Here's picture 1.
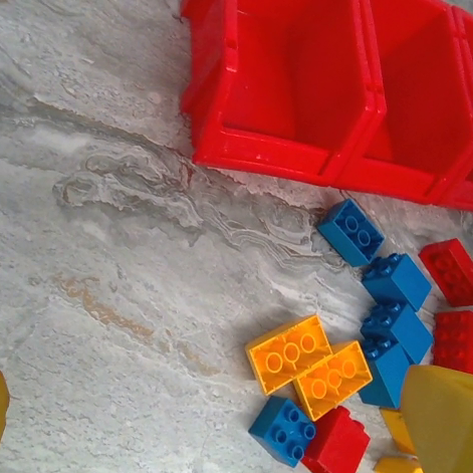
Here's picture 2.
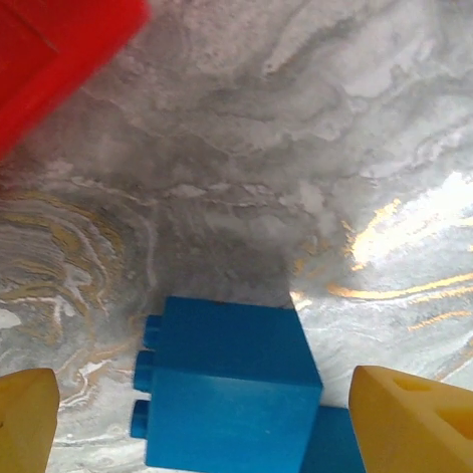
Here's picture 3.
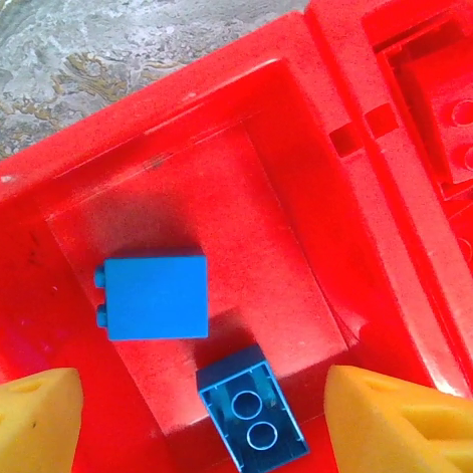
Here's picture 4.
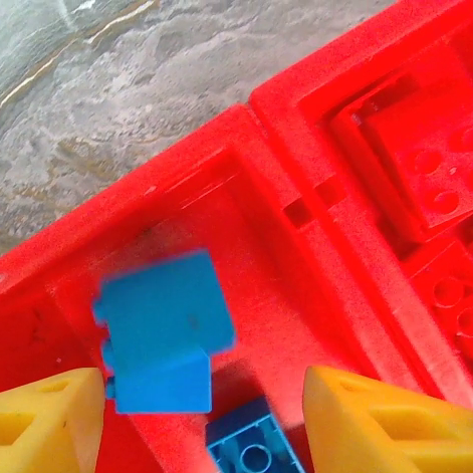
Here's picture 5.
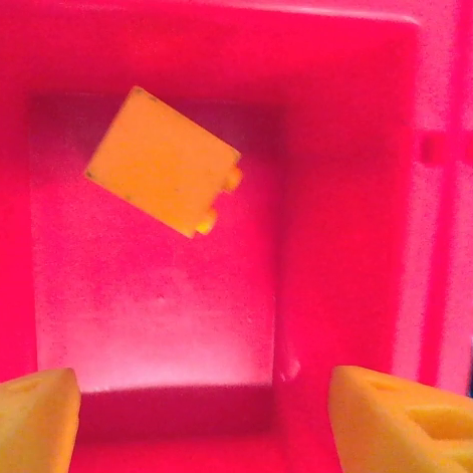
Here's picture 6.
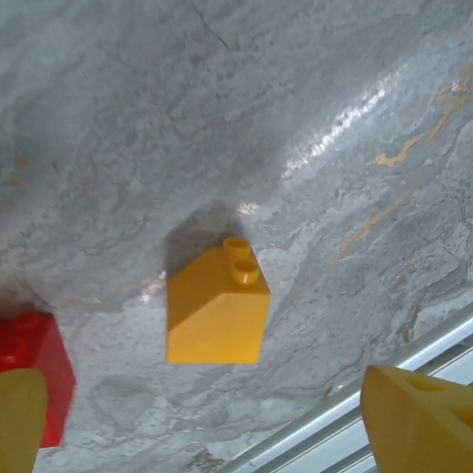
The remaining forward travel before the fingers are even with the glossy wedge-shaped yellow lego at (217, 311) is 0.033 m.
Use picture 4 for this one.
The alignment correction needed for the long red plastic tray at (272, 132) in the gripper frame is 0.019 m right and 0.053 m up.
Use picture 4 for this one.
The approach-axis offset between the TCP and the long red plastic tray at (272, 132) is 0.040 m.
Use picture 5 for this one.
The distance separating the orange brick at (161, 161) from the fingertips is 0.067 m.
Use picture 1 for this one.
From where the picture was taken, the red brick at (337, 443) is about 0.260 m away.
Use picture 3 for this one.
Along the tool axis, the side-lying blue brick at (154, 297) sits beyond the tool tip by 0.055 m.
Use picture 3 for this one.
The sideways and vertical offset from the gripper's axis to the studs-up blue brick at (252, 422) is 0.022 m right and 0.072 m down.
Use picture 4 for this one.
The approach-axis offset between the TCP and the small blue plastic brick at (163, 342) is 0.049 m.
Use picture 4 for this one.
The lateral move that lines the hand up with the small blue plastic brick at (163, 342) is 0.015 m left.
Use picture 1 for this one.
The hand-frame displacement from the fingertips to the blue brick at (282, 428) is 0.054 m right, 0.151 m down and 0.112 m forward.
